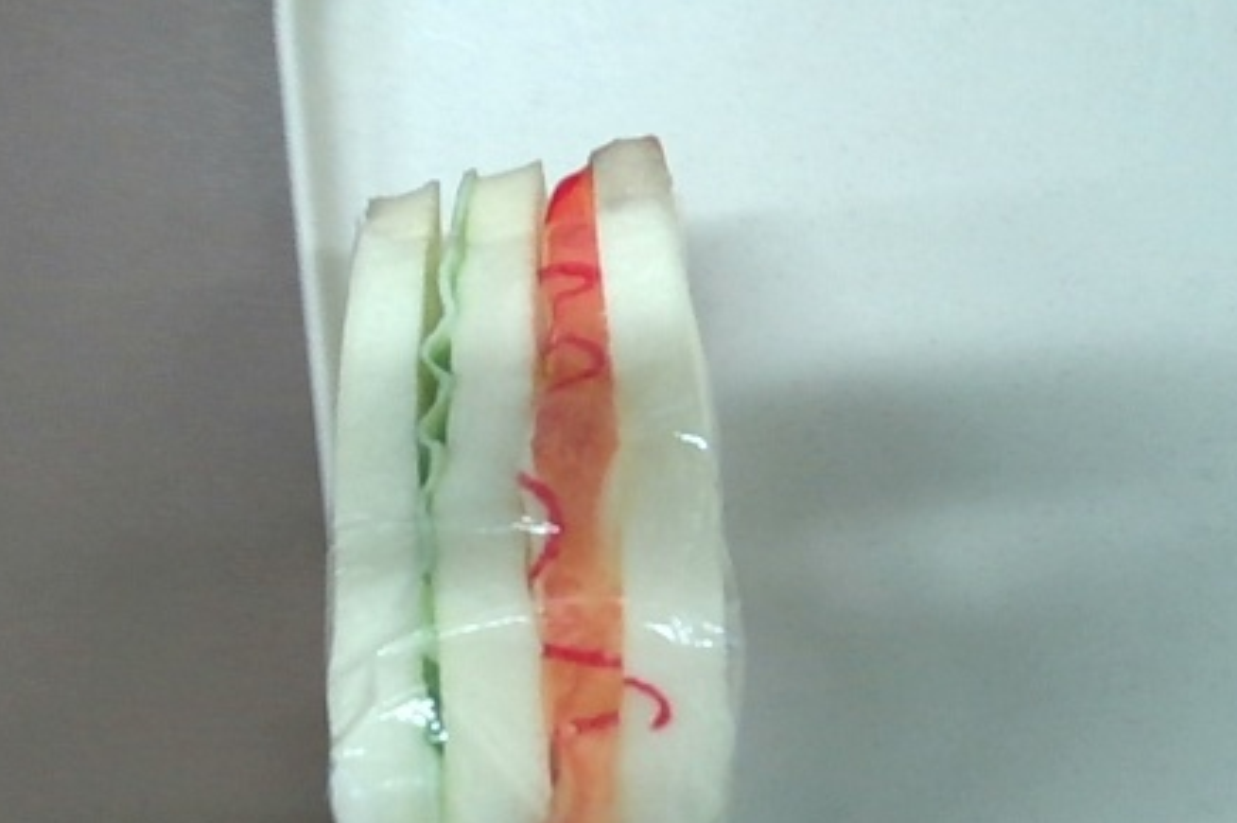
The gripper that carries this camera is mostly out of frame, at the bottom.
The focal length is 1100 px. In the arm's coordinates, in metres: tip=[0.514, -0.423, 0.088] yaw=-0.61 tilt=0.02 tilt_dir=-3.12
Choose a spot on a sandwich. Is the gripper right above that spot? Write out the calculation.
Sandwich: pixel (531, 622)
Spot straight below the gripper: (547, 818)
Offset right in the image ≈ 0.002 m
Offset up in the image ≈ 0.042 m
Image right, in the arm's axes = (cos(yaw), sin(yaw)) = (cos(-0.61), sin(-0.61)) = (0.820, -0.573)
Image up, in the arm's axes = (-sin(yaw), cos(yaw)) = (0.573, 0.820)
Move = offset right × image right + offset up × image up = 0.002 × (0.820, -0.573) + 0.042 × (0.573, 0.820) = (0.026, 0.033) m
Goal = tip + move = (0.514, -0.423) + (0.026, 0.033) = (0.540, -0.390) m
Length of the move = √(0.026² + 0.033²) = 0.042 m
Lined up (within 0.02 m)? 0.042 ≥ 0.02, so no
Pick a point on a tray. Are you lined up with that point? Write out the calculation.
Tray: pixel (1130, 339)
Spot straight below the gripper: (547, 818)
Offset right in the image ≈ 0.118 m
Offset up in the image ≈ 0.064 m
Image right, in the arm's axes = (cos(yaw), sin(yaw)) = (cos(-0.61), sin(-0.61)) = (0.820, -0.573)
Image up, in the arm's axes = (-sin(yaw), cos(yaw)) = (0.573, 0.820)
Move = offset right × image right + offset up × image up = 0.118 × (0.820, -0.573) + 0.064 × (0.573, 0.820) = (0.133, -0.015) m
Goal = tip + move = (0.514, -0.423) + (0.133, -0.015) = (0.647, -0.438) m
Length of the move = √(0.133² + (-0.015)²) = 0.134 m
Lined up (within 0.02 m)? 0.134 ≥ 0.02, so no
